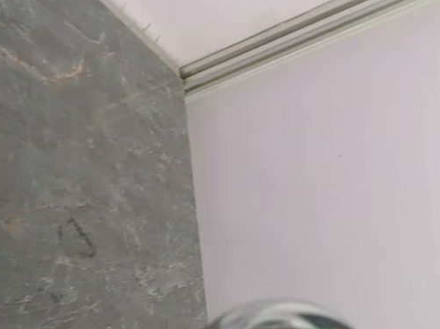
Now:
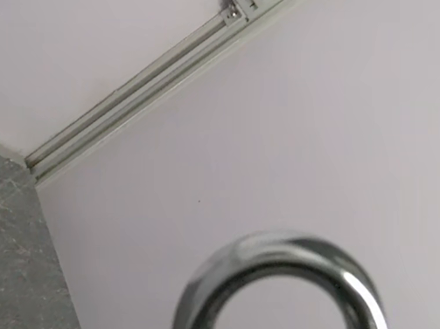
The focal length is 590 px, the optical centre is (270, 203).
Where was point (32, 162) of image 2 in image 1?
[186, 74]
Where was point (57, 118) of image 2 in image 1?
[220, 36]
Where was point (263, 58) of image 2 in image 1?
out of view
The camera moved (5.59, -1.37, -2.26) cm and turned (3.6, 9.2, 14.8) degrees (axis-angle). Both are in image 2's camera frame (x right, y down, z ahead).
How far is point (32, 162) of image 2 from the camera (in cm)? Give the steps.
In image 1: (186, 74)
Lens distortion: small, but non-square pixels can throw off triangulation
Estimated depth ≈ 88.2 cm
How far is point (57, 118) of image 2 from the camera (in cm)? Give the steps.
In image 1: (220, 36)
Lens distortion: small, but non-square pixels can throw off triangulation
Estimated depth ≈ 85.8 cm
